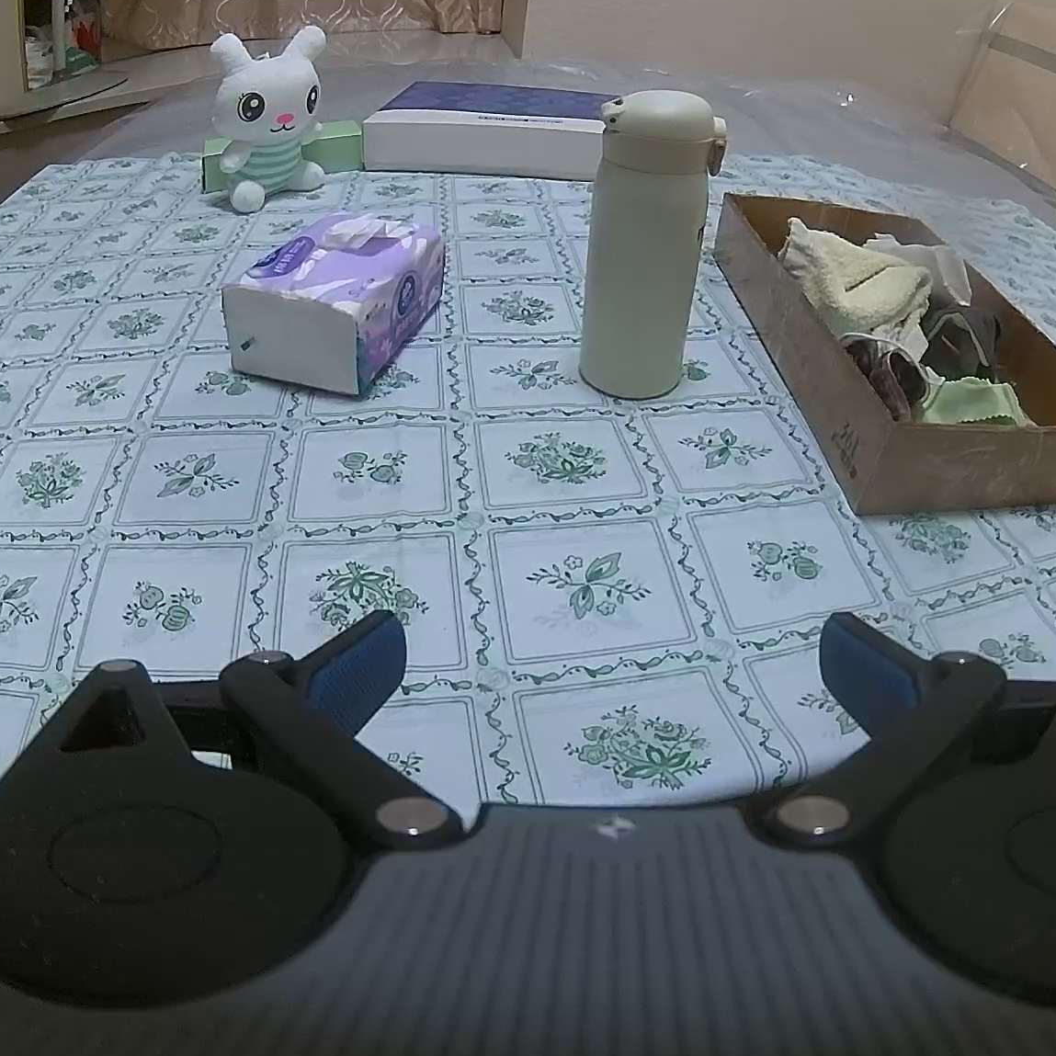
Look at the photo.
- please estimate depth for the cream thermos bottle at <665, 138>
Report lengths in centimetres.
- approximately 33.6 centimetres
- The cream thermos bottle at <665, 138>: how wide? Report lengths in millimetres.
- approximately 64 millimetres
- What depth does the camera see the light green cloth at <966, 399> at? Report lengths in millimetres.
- approximately 376 millimetres
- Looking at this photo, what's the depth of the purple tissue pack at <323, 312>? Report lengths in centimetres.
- approximately 35.8 centimetres
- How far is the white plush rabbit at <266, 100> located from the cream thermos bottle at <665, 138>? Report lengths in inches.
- approximately 17.7 inches
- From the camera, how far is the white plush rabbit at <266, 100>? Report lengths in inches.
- approximately 21.1 inches
